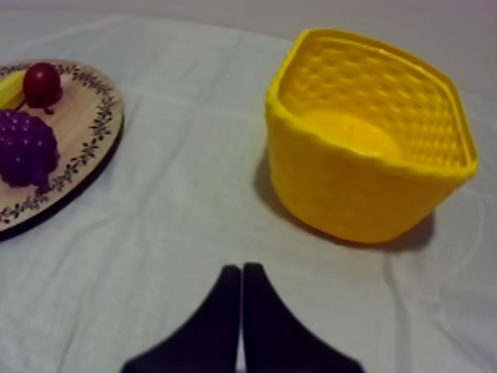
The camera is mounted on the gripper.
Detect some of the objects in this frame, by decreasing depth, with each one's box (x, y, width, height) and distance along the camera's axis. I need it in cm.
1. yellow plastic basket: [266, 30, 212, 213], 43.9 cm
2. red toy fruit: [23, 62, 39, 47], 37.8 cm

